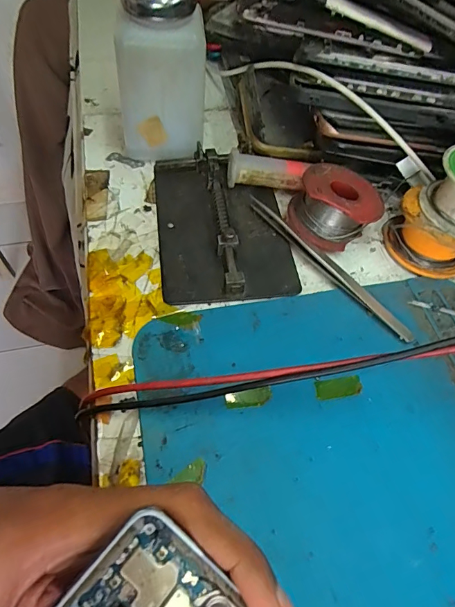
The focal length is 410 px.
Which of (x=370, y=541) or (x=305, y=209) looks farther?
(x=305, y=209)

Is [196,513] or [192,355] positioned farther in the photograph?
[192,355]

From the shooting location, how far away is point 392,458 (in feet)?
0.614

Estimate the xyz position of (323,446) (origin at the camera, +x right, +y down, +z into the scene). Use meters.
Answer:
(0.044, 0.066, 0.188)

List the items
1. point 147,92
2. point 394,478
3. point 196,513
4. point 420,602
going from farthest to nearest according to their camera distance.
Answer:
1. point 147,92
2. point 394,478
3. point 420,602
4. point 196,513

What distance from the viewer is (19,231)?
1.657 meters

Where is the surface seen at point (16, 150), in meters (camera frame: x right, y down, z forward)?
(-0.727, -0.525, 1.397)

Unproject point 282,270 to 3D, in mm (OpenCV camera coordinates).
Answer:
(33, -20, 242)

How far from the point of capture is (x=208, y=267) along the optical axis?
0.239 metres

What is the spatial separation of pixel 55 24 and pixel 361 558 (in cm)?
80.8

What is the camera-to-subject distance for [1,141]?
53.28 inches

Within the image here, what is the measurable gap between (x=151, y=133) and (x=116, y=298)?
4.54 inches

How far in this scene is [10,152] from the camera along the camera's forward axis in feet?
4.518

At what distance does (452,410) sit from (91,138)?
29.0 centimetres

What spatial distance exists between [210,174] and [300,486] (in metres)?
0.195

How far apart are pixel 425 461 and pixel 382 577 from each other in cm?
5.3

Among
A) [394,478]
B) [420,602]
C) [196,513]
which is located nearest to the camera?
[196,513]

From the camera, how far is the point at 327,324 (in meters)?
0.225

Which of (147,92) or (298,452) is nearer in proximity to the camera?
(298,452)

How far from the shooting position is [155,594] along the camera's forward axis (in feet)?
0.369

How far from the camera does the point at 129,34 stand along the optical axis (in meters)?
0.219

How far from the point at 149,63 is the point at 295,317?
16.4 centimetres

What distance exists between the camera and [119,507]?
0.122 metres
